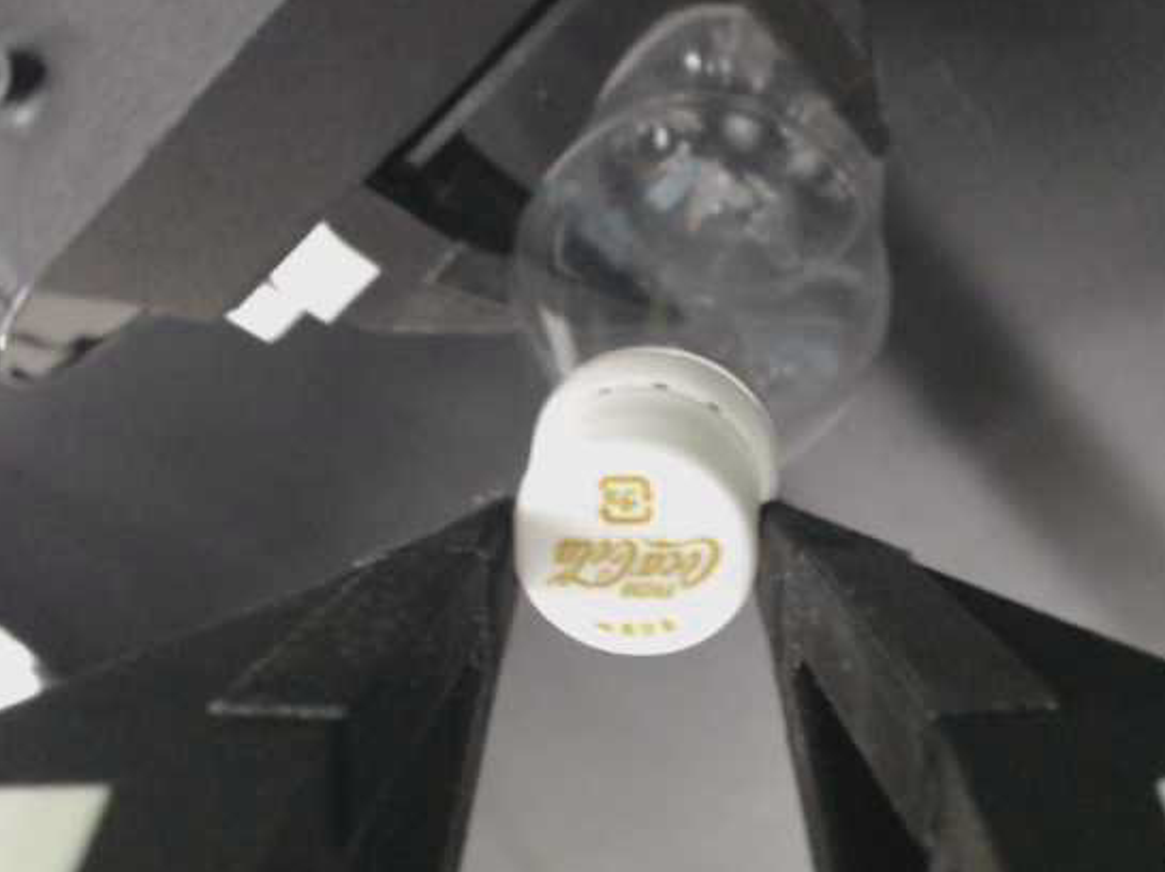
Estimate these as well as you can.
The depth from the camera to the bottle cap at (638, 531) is 15 centimeters.
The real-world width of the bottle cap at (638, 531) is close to 3 centimeters.
